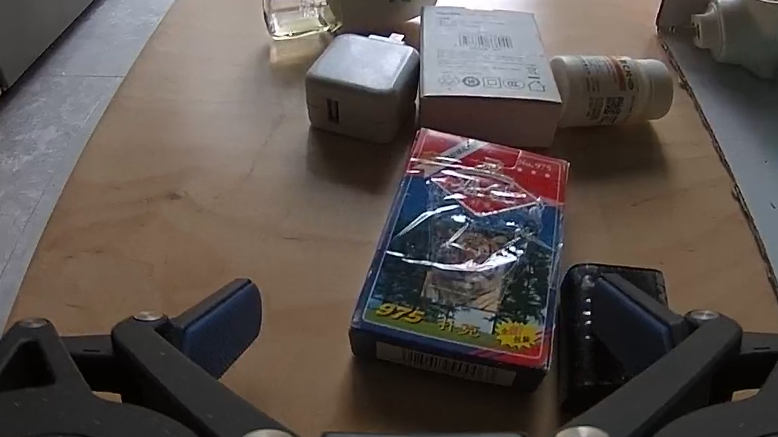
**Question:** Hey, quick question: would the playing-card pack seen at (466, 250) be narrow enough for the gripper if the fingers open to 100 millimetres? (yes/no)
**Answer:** yes

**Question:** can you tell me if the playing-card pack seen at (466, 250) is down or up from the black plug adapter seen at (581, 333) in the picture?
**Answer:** up

